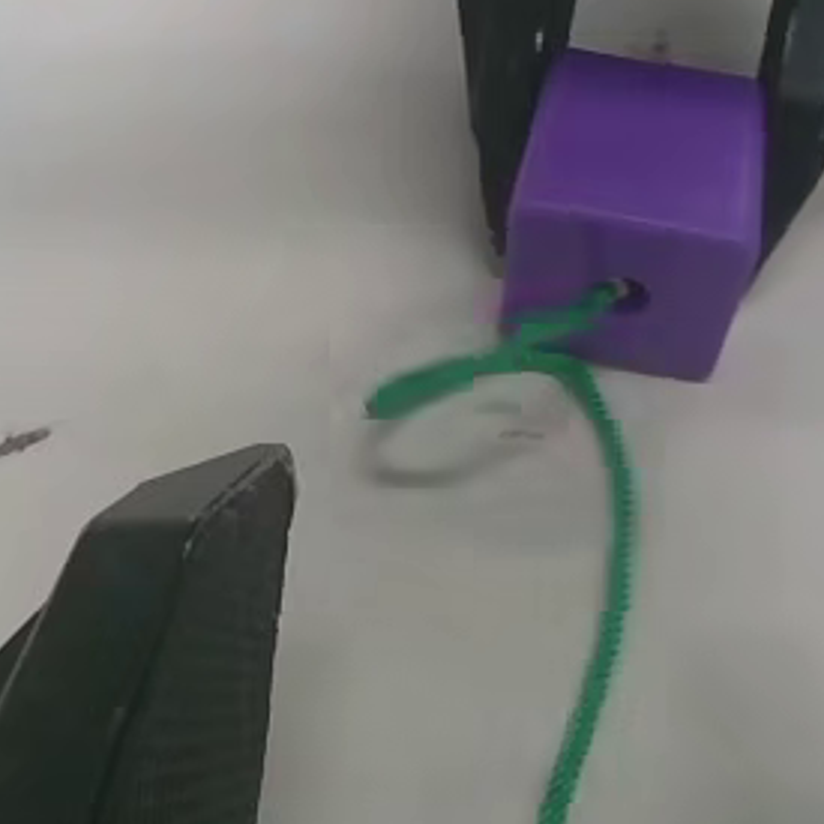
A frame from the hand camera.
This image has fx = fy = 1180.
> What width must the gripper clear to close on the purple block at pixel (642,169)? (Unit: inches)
around 1.1in
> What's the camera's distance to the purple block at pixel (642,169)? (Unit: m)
around 0.141m
